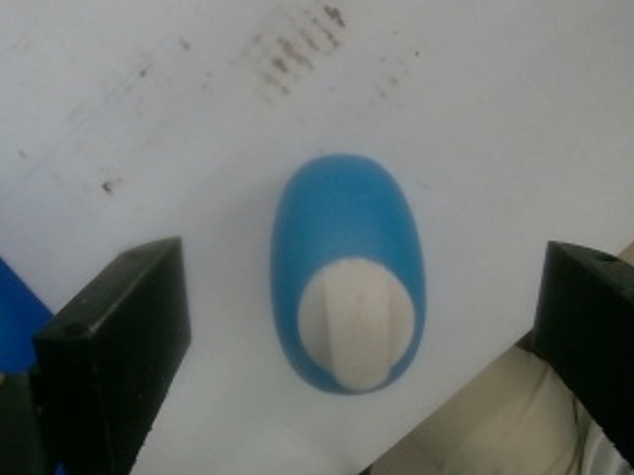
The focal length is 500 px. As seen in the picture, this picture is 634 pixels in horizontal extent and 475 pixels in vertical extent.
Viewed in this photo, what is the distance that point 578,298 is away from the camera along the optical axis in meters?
0.091

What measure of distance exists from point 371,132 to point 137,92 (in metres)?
0.150

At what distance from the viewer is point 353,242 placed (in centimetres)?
15.2

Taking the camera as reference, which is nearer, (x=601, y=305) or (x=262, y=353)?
(x=601, y=305)

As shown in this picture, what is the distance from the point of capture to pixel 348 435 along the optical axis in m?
0.333

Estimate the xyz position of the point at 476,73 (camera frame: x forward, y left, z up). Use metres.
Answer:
(0.314, -0.100, 0.103)

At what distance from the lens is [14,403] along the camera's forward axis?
0.204 ft

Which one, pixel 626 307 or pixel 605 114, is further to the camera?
pixel 605 114

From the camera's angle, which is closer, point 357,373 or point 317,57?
point 357,373

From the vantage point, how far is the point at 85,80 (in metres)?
0.311

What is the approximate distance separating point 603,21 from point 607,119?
0.060 m

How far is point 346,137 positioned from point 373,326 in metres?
0.206

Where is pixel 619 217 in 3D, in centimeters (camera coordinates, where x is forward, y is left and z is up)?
(32.4, -19.8, 1.3)

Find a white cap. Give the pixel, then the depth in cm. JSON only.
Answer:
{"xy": [355, 321], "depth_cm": 12.9}

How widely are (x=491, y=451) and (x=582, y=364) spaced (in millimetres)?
395

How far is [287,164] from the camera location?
1.043ft

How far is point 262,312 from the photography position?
0.325 meters

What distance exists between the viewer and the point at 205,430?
33.1cm
